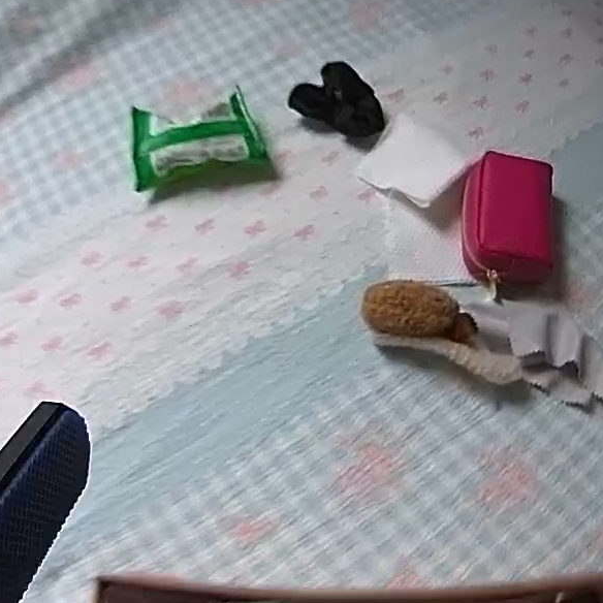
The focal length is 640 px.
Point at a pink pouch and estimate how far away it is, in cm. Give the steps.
Location: (507, 216)
Opposite edges: (508, 153), (508, 287)
Size in the image = 287 - 153 = 134 px
Physical size ≈ 10.7 cm
Depth = focal length * physical size / size in the image = 640 * 10.7 / 134 = 51.1 cm
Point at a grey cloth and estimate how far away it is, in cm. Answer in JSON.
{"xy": [552, 353], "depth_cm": 44.7}
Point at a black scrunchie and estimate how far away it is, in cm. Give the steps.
Location: (336, 98)
Opposite edges: (317, 84), (374, 140)
Size in the image = sqrt((374 - 317)^2 + (140 - 84)^2) = 80 px
Physical size ≈ 6.9 cm
Depth = focal length * physical size / size in the image = 640 * 6.9 / 80 = 55.2 cm
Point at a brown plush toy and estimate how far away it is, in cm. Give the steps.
Location: (415, 311)
Opposite edges: (361, 305), (461, 312)
Size in the image = sqrt((461 - 361)^2 + (312 - 305)^2) = 100 px
Physical size ≈ 6.8 cm
Depth = focal length * physical size / size in the image = 640 * 6.8 / 100 = 43.5 cm
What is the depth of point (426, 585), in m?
0.368
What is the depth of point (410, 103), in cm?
56.4
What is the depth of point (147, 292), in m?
0.456
